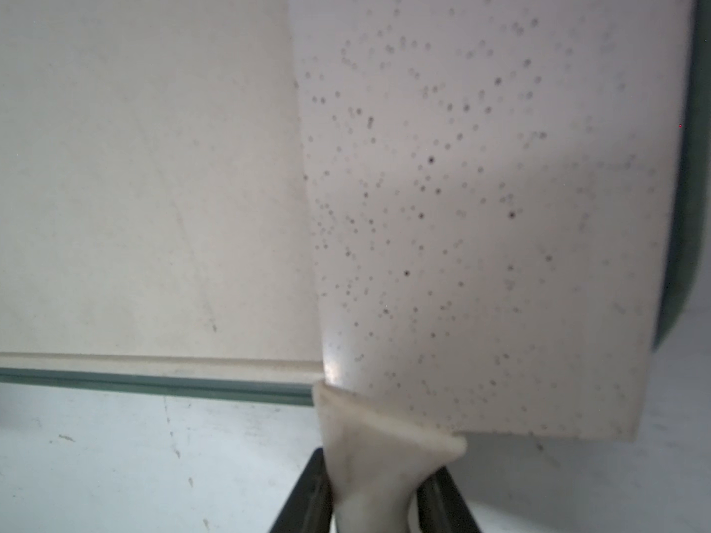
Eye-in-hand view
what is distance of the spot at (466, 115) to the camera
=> 2.4 inches
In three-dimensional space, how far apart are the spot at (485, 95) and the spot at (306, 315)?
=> 2.5 inches
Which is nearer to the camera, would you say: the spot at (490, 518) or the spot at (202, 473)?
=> the spot at (490, 518)
